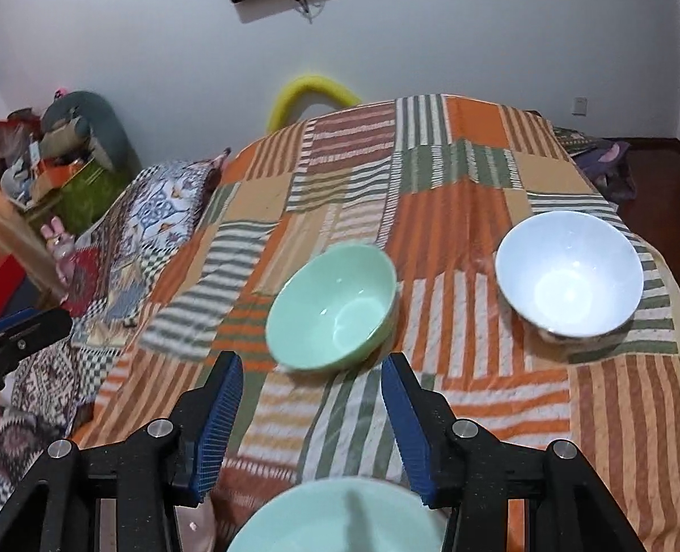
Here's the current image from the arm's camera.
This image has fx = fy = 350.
Q1. Which one is closer up, point (263,430) or point (271,529)?
A1. point (271,529)

Q2. Give the depth of point (569,275) relative to the camera. Round it. Say it as you would aloud.
A2. twenty-nine centimetres

Q3. What's the range from the camera to point (472,110)? Round it. Say it as you would aloud.
A3. sixty centimetres

Q4. Please verify whether the lens is less than 40 centimetres from point (374,412). Write 1 for yes and 0 for no.
A4. 1

Q5. What's the distance from my viewpoint to point (429,499)? Round it. Say it as you would aloud.
A5. seven centimetres

